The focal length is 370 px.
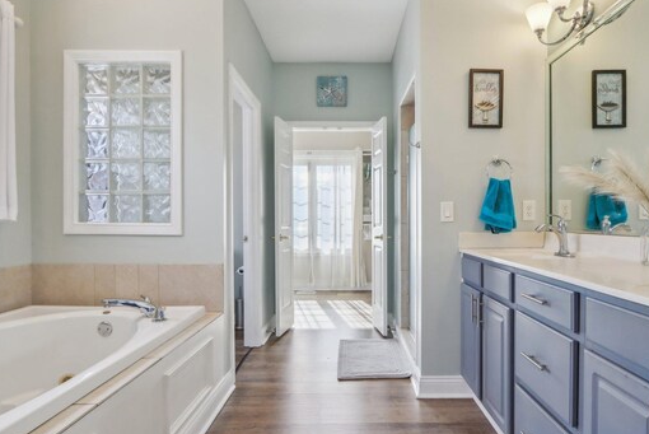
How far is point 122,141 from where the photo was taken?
230 centimetres

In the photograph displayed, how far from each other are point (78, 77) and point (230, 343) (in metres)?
1.79

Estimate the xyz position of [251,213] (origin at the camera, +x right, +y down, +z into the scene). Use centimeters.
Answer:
(-58, -3, 309)

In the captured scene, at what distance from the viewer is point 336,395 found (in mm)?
2235

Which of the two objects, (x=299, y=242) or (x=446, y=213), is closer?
(x=446, y=213)

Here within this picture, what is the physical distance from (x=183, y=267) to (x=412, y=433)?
4.97 feet

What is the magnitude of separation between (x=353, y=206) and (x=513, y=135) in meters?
3.24

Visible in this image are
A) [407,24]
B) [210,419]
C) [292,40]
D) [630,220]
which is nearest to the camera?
[630,220]

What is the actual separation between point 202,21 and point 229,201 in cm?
104

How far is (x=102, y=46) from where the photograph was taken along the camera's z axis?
7.40 feet

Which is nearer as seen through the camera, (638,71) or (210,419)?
(638,71)

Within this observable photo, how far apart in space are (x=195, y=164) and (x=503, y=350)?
1868 mm

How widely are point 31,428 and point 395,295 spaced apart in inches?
112

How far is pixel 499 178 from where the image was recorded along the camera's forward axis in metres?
2.13

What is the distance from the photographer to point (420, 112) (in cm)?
219

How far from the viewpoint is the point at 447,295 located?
7.06ft

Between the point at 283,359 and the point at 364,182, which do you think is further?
the point at 364,182

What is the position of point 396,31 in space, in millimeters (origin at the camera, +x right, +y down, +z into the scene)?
(592, -1501, 2996)

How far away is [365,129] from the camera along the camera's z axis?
3599 mm

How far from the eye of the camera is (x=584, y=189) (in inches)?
71.7

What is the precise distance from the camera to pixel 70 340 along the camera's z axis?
196cm

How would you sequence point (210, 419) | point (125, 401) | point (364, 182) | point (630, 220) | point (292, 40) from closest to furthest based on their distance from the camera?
point (125, 401)
point (630, 220)
point (210, 419)
point (292, 40)
point (364, 182)

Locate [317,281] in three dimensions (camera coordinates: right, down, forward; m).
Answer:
(-0.08, 0.94, 5.40)
